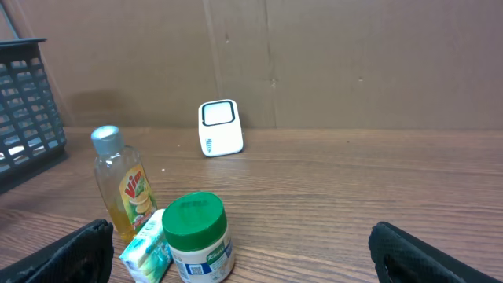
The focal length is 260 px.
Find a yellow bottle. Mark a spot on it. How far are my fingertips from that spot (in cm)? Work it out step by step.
Where the fingertips would meet: pixel (248, 234), depth ~ 9.5 cm
Yellow bottle: pixel (119, 172), depth ~ 30.3 cm
Ahead = object depth - fingertip depth = 30.3 - 9.5 = 20.8 cm
Right of the fingertips ~ -15.4 cm
Down from the fingertips ~ 0.4 cm
Total distance = sqrt(ahead**2 + right**2 + down**2) = sqrt(20.8**2 + (-15.4)**2 + 0.4**2) = 25.9 cm
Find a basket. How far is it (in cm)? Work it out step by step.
Position in the image: (32, 134)
Edges: (33, 38), (33, 166)
Size in the image = 166 - 38 = 128 px
True size ~ 27.2 cm
Depth = focal length * true size / size in the image = 260 * 27.2 / 128 = 55.2 cm
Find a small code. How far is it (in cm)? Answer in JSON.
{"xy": [181, 266], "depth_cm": 26.6}
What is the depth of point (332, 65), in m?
0.550
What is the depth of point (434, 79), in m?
0.502
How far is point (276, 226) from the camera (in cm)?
34.9
